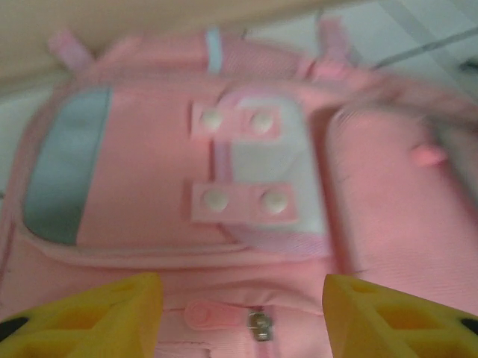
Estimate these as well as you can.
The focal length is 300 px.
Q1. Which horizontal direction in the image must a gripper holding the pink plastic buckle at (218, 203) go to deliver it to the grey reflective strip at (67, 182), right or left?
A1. left

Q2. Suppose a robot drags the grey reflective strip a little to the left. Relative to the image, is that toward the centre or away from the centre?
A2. away from the centre

